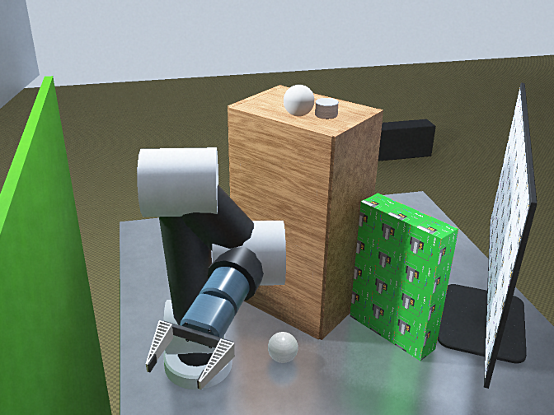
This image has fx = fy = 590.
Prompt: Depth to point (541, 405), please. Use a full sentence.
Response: Along the camera's viewing axis, point (541, 405) is 109.2 cm out.

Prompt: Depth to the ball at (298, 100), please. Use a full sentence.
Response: Along the camera's viewing axis, the ball at (298, 100) is 105.3 cm out.

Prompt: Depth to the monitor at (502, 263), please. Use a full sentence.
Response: Along the camera's viewing axis, the monitor at (502, 263) is 104.9 cm out.

